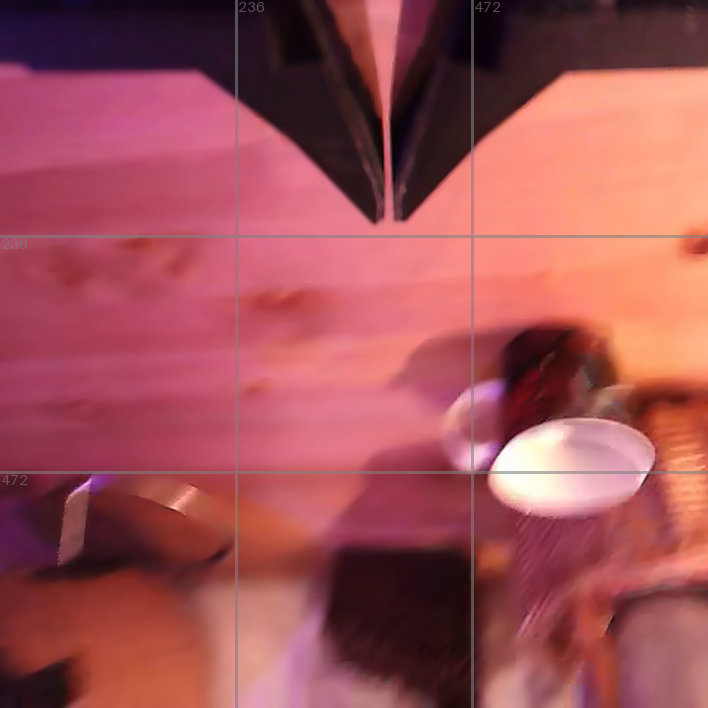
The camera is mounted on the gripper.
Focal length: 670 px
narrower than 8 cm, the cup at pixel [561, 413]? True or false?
False.

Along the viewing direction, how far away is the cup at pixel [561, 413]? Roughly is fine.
34 cm.

